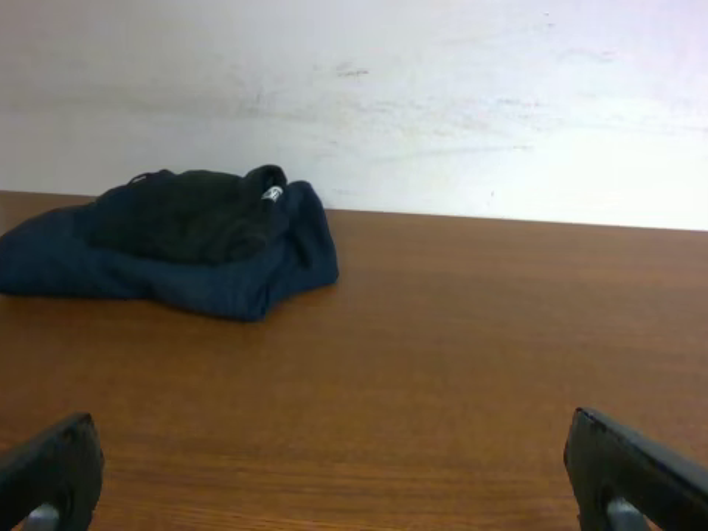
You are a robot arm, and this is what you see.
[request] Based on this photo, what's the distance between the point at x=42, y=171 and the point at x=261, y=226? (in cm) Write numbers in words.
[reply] Thirty-nine centimetres.
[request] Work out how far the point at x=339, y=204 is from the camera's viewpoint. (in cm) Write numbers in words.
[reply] Sixty-three centimetres.
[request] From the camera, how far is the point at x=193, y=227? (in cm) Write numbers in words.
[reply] Forty-three centimetres.
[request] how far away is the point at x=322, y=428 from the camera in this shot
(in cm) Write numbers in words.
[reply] Thirty-one centimetres.
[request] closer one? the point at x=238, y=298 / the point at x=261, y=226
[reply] The point at x=238, y=298.
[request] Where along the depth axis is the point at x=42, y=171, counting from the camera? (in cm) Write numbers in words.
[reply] Sixty-three centimetres.
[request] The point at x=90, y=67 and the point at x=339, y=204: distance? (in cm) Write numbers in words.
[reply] Thirty-four centimetres.
